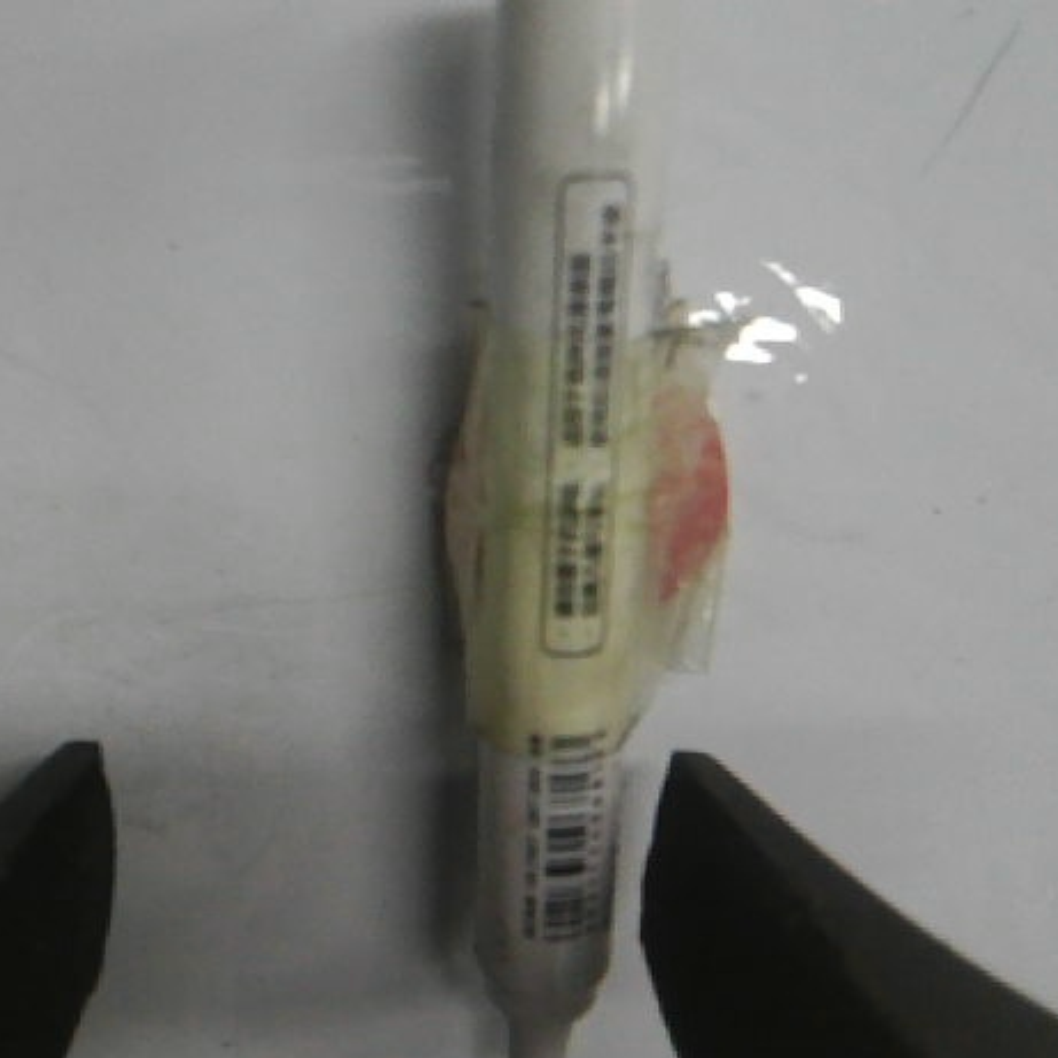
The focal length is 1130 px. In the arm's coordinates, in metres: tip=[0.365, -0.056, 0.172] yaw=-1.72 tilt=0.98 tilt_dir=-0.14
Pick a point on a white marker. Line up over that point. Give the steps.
White marker: at (570, 457)
Going straight down, the gripper lands at: (379, 901)
Error right in the image ≈ 0.016 m
Error up in the image ≈ 0.021 m
Image right, in the arm's axes = (cos(yaw), sin(yaw)) = (cos(-1.72), sin(-1.72)) = (-0.149, -0.989)
Image up, in the arm's axes = (-sin(yaw), cos(yaw)) = (0.989, -0.149)
Move = error right · image right + error up · image up = 0.016 · (-0.149, -0.989) + 0.021 · (0.989, -0.149) = (0.018, -0.019) m
Target = tip + move = (0.365, -0.056) + (0.018, -0.019) = (0.383, -0.075) m
Length of the move = √(0.018² + (-0.019)²) = 0.026 m
Lined up to begin with (within 0.02 m)? 0.026 ≥ 0.02, so no
